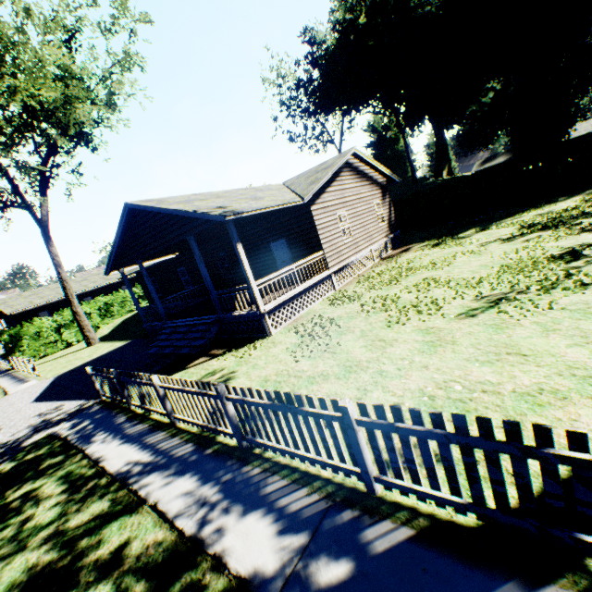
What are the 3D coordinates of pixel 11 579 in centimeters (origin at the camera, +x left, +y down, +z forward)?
(388, 387, 404)

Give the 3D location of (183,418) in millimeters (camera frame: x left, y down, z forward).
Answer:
(2453, 2675, 6461)

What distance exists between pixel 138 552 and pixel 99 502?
1.75 meters

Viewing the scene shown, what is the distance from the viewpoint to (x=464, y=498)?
3.24m

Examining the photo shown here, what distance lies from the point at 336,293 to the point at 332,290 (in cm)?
62

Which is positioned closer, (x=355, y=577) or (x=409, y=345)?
(x=355, y=577)

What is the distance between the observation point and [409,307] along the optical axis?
905 cm

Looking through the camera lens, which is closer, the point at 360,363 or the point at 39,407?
the point at 360,363

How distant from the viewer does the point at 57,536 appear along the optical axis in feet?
14.9

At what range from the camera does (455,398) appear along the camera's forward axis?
476cm

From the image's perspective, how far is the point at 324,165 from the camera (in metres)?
17.0

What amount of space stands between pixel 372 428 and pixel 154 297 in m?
14.7

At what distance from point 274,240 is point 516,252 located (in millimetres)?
10576

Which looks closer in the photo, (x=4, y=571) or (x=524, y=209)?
(x=4, y=571)

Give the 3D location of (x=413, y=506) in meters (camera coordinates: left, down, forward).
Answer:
(-1.32, 2.36, 3.32)

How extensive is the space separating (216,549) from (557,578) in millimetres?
3298

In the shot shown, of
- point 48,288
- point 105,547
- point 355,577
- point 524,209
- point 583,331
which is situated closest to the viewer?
point 355,577

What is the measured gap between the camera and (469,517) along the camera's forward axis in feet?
9.98

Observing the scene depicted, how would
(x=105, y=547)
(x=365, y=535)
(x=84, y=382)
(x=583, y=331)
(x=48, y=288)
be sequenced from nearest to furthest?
(x=365, y=535) → (x=105, y=547) → (x=583, y=331) → (x=84, y=382) → (x=48, y=288)

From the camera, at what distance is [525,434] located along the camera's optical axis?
374cm

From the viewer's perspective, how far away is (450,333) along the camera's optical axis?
683 cm

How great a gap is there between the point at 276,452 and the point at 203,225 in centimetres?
863

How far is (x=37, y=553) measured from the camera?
4.34m
